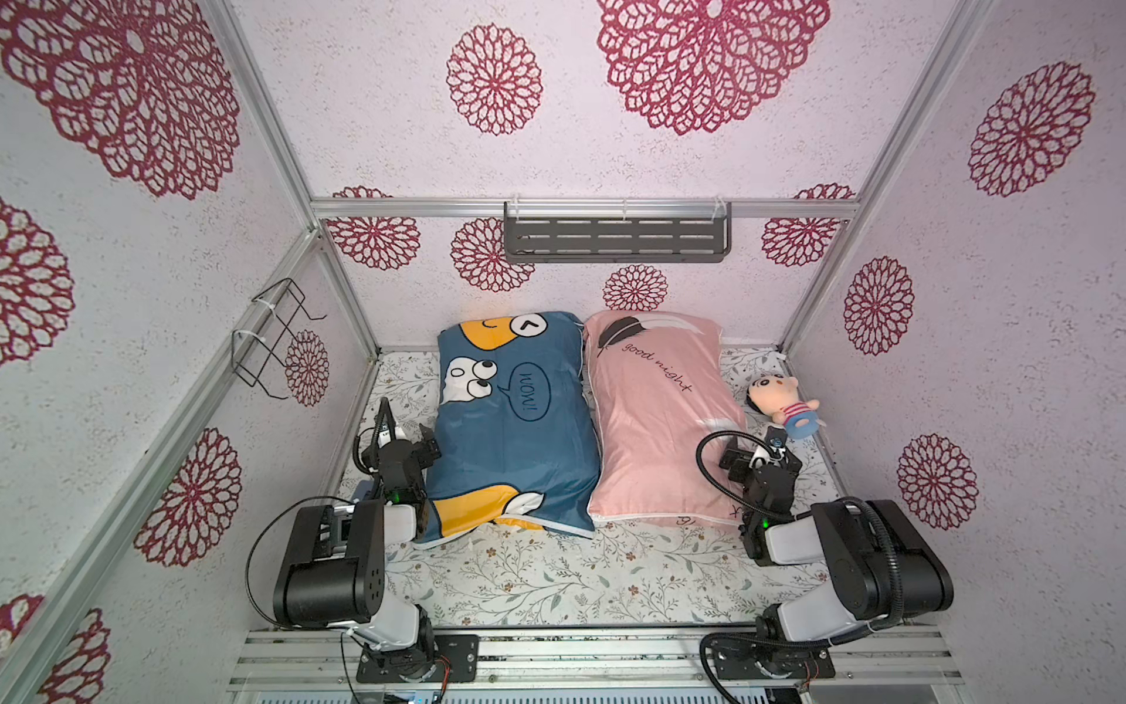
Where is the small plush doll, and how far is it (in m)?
(773, 393), 1.038 m
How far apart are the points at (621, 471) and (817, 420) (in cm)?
50.5
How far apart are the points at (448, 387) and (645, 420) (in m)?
0.487
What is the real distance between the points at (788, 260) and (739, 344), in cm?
27.8
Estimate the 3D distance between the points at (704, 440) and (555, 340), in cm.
48.7
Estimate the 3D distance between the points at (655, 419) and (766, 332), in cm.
57.3
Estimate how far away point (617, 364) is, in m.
1.016
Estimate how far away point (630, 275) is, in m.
1.116
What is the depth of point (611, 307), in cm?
119.3
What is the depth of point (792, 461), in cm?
83.6
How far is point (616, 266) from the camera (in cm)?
108.6
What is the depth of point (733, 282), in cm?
112.6
